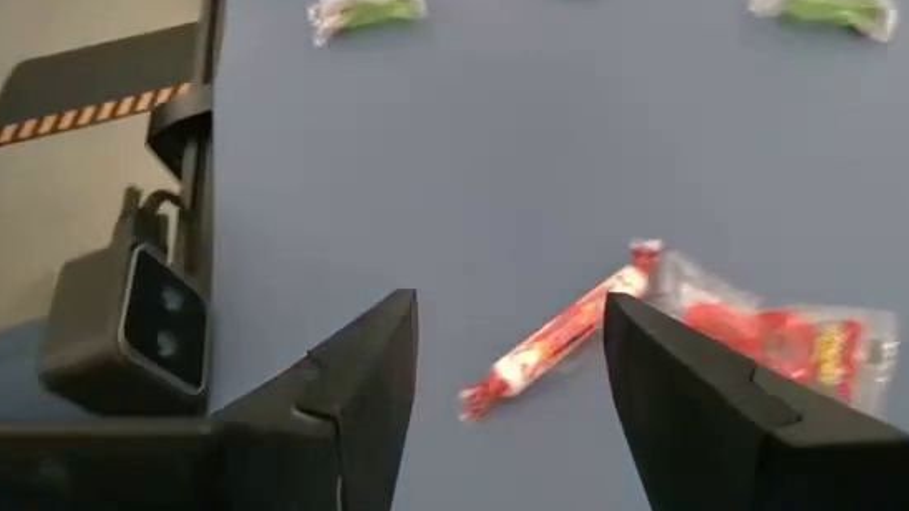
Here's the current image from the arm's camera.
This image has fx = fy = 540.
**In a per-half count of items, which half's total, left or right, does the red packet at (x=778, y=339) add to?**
right

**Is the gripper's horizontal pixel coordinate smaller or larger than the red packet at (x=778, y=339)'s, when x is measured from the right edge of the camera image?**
larger

